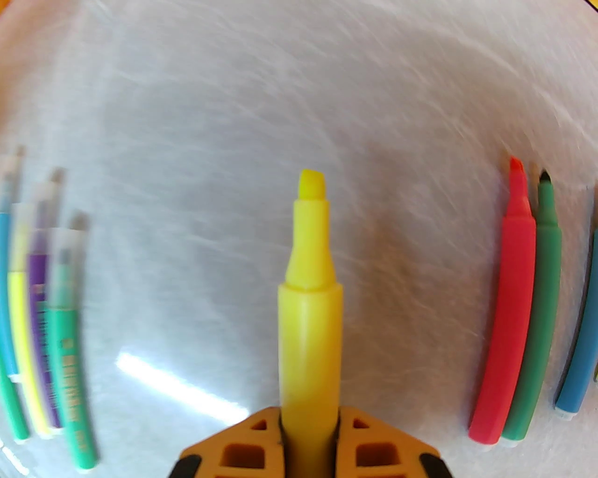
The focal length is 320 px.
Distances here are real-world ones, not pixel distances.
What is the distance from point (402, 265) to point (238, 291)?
6.0 centimetres

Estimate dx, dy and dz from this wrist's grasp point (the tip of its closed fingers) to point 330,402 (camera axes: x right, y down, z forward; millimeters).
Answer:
(5, -13, -19)

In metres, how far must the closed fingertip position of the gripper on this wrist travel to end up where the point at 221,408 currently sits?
0.042

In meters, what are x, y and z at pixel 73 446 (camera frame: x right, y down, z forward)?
(-0.119, 0.099, 0.102)

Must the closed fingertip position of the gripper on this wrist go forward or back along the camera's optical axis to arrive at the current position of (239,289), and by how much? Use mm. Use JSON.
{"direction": "forward", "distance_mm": 22}

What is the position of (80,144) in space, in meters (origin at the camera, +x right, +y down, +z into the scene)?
(-0.109, -0.055, 0.116)

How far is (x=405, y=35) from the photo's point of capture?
0.366 ft

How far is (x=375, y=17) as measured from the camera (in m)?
0.112

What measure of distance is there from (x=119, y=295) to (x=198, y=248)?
42mm

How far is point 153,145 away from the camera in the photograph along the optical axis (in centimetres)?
11.5

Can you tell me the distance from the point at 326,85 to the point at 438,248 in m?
0.078

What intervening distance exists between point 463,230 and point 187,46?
0.487 feet

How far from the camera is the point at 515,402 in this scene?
0.097m

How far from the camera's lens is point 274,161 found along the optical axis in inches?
4.43

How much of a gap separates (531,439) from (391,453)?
117 millimetres

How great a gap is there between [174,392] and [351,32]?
0.573 ft

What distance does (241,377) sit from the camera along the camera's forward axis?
0.112m

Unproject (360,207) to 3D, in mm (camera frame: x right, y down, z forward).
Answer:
(21, -17, 111)

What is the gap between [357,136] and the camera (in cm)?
11.2

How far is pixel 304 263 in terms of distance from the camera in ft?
0.223

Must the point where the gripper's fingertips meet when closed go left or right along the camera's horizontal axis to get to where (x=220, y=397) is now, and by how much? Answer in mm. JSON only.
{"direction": "left", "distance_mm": 34}

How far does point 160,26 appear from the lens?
0.116 m
